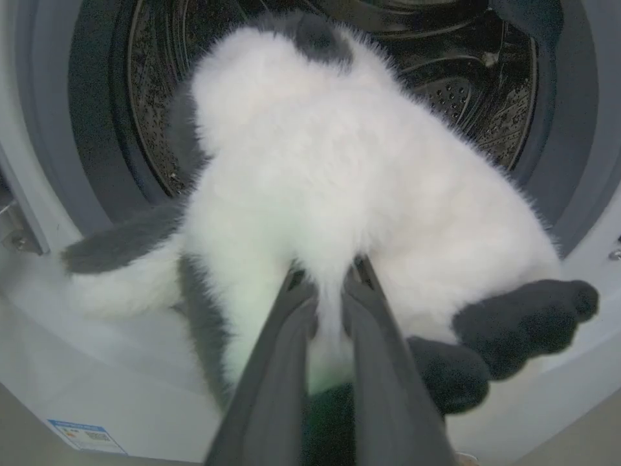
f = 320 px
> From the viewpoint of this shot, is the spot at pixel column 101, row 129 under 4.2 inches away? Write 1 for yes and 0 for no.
0
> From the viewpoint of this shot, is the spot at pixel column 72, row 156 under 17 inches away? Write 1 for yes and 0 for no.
1
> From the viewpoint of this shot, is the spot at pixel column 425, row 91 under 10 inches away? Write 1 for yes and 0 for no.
0
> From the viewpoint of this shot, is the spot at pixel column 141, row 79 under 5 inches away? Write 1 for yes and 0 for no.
0
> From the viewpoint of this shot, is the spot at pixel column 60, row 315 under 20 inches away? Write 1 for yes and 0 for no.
1
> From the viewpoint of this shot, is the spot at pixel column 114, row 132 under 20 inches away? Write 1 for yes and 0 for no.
1
